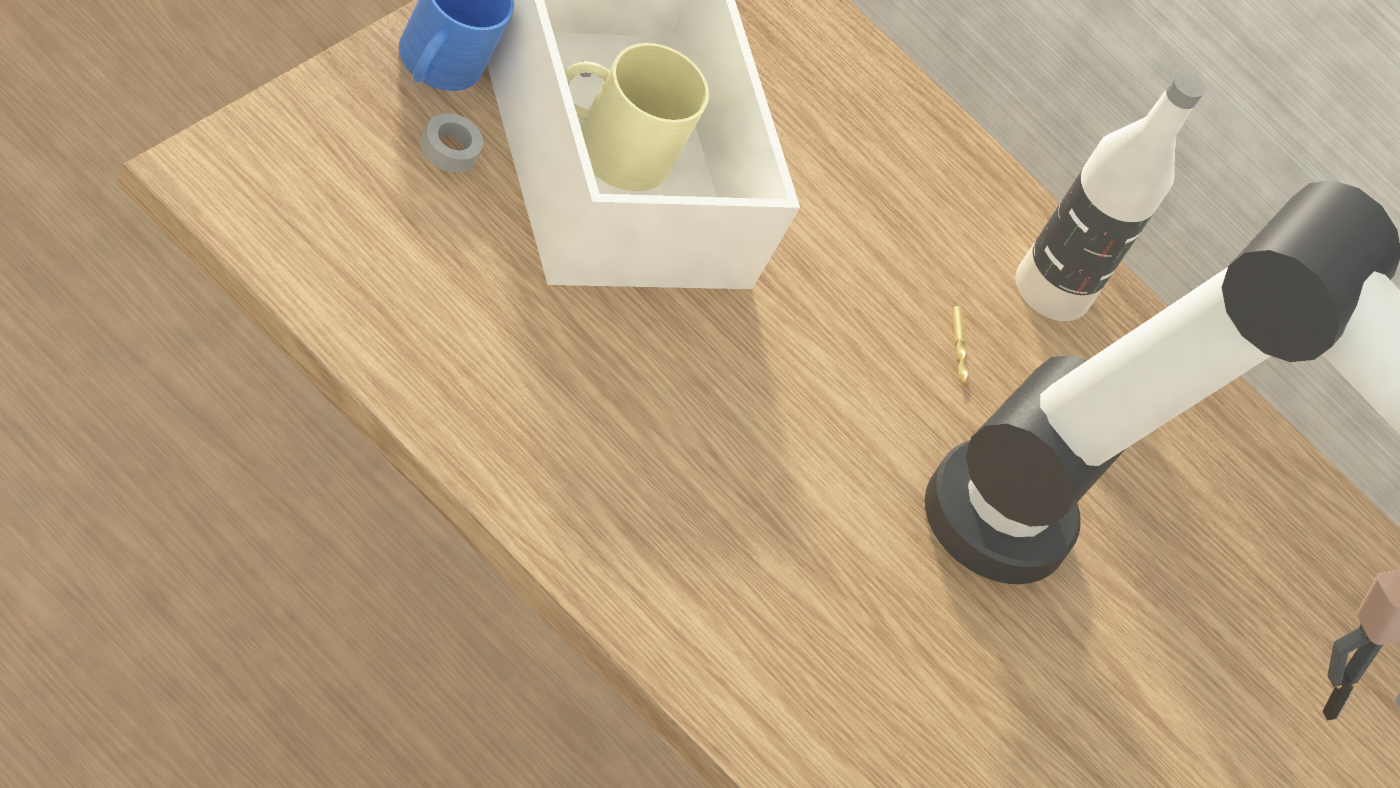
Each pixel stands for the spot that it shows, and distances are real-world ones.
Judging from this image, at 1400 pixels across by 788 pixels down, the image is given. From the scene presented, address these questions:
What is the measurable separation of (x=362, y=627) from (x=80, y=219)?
558mm

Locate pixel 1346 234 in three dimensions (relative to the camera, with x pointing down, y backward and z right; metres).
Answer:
(-0.129, -3.942, 0.522)

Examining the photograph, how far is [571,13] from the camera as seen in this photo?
14.711 feet

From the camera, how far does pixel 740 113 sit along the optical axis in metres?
4.405

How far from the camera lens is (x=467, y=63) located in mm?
4387

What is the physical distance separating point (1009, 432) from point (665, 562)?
0.315m

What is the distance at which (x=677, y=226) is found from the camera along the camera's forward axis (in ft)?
14.073

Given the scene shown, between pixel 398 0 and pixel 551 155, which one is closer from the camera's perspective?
pixel 551 155

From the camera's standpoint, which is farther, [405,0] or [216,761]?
[405,0]

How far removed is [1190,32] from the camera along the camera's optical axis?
15.665 feet

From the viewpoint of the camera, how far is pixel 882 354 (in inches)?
173.56

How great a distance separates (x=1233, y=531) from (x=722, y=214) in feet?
1.842

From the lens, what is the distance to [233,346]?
513.4 cm

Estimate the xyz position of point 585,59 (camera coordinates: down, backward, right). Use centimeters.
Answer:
(-30.8, -449.3, -10.5)

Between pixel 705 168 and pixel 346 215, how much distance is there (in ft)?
1.208

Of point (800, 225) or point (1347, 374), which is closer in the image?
point (1347, 374)

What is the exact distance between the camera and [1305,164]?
15.594 ft
